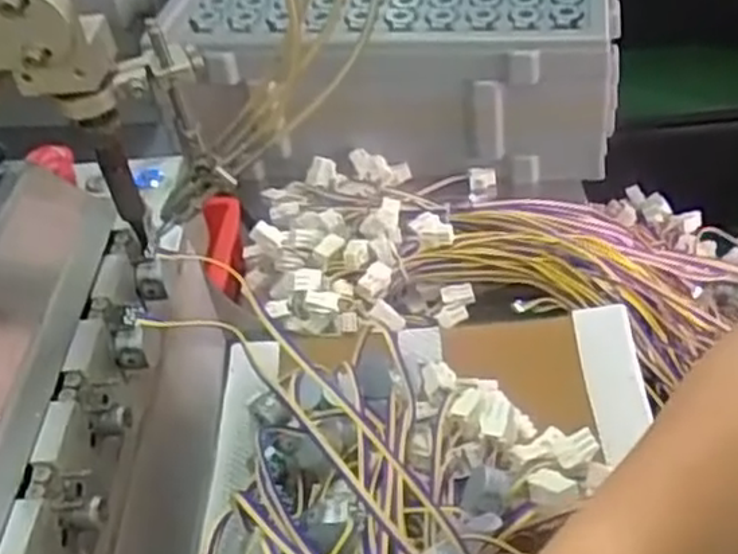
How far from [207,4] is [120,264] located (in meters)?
0.480

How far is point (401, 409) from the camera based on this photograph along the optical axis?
52.3 cm

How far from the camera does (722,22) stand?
1.380m

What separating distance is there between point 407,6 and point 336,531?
1.819ft

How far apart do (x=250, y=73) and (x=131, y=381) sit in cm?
41.7

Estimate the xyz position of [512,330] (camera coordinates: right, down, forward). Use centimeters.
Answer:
(9.9, 3.6, 58.6)

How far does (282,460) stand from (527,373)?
192mm

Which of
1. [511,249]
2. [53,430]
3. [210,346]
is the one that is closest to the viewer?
[53,430]

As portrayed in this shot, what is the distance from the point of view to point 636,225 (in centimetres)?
91.1

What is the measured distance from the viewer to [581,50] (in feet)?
2.308

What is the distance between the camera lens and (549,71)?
2.373 feet

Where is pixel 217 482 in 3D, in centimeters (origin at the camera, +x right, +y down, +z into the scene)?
(-8.9, 12.2, 52.4)

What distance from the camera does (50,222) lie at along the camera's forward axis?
42.4 centimetres

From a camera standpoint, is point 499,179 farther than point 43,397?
Yes

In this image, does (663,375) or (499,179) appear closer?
(663,375)

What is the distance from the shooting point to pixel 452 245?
0.648m

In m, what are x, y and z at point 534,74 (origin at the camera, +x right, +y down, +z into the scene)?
(0.139, -0.168, 0.723)

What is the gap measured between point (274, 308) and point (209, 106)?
0.235 metres

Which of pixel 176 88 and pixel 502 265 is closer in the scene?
pixel 176 88

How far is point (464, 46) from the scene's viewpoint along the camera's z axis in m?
0.724

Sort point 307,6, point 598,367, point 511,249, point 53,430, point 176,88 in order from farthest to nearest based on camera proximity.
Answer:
1. point 307,6
2. point 511,249
3. point 598,367
4. point 176,88
5. point 53,430

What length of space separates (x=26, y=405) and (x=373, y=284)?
30.0cm

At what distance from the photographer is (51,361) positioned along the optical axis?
37.1 centimetres
